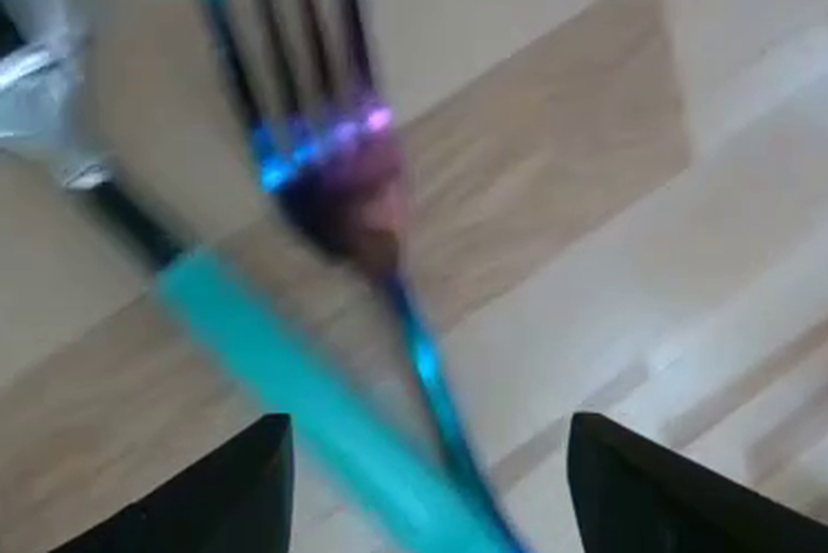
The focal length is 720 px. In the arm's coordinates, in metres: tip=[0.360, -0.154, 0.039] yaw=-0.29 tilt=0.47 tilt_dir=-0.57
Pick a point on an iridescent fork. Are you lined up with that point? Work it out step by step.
Iridescent fork: at (369, 249)
Going straight down, the gripper lands at: (324, 325)
Error right in the image ~ 0.009 m
Error up in the image ~ 0.014 m
Image right, in the arm's axes = (cos(yaw), sin(yaw)) = (cos(-0.29), sin(-0.29)) = (0.958, -0.286)
Image up, in the arm's axes = (-sin(yaw), cos(yaw)) = (0.286, 0.958)
Move = error right * image right + error up * image up = 0.009 * (0.958, -0.286) + 0.014 * (0.286, 0.958) = (0.013, 0.011) m
Target = tip + move = (0.360, -0.154) + (0.013, 0.011) = (0.373, -0.143) m
Distance to move = sqrt(0.013**2 + 0.011**2) = 0.017 m
Lined up (within 0.02 m)? 0.017 < 0.02, so yes
